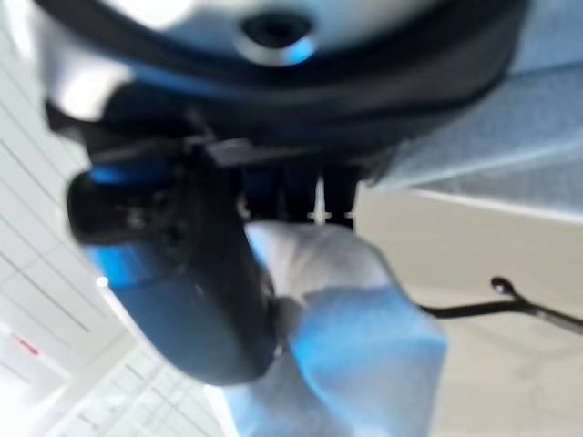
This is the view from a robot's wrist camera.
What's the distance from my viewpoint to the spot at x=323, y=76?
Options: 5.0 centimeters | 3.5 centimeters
5.0 centimeters
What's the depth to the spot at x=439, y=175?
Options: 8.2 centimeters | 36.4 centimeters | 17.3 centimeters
8.2 centimeters
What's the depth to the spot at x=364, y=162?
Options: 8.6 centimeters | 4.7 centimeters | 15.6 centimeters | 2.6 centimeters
8.6 centimeters
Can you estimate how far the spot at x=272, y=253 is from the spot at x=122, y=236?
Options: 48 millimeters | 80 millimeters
48 millimeters
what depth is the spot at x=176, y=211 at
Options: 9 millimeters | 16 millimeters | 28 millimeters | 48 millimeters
48 millimeters
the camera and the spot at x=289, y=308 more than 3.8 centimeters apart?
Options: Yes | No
Yes
